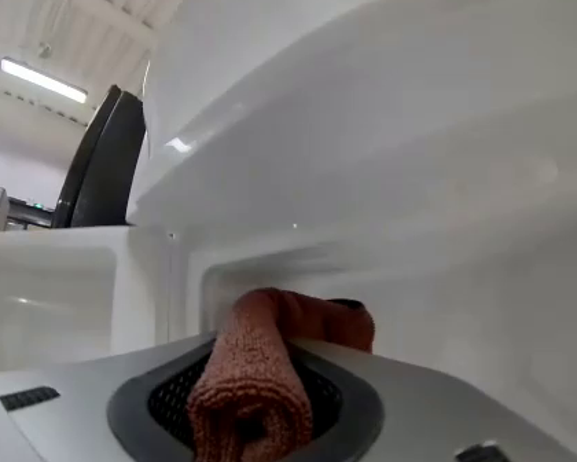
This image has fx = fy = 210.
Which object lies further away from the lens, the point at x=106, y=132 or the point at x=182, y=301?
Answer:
I'd go with the point at x=106, y=132.
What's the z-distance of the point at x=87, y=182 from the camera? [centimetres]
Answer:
It's about 40.5 centimetres away.
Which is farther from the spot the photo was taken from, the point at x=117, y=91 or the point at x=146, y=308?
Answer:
My answer is the point at x=117, y=91.
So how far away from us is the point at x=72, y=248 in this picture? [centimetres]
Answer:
Roughly 10.0 centimetres.
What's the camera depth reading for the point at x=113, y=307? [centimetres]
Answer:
9.8 centimetres.
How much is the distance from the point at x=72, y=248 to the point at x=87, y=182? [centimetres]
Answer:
~52.8 centimetres
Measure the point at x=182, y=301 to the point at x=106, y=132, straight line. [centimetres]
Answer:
It's about 70.9 centimetres.
